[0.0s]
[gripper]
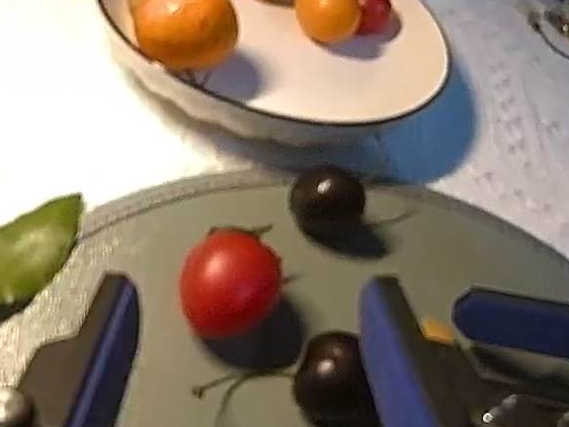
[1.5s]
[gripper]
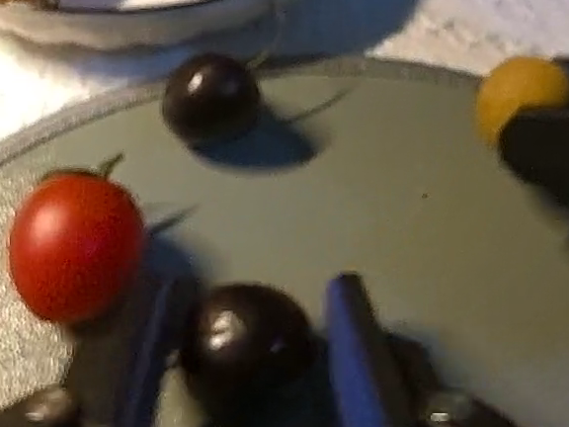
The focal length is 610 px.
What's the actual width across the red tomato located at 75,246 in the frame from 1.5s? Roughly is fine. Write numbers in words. Three centimetres.
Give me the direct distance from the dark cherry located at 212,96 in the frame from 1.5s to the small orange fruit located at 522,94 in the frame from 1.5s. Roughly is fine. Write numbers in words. Eight centimetres.
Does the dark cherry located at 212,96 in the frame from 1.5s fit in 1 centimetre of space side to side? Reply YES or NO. NO.
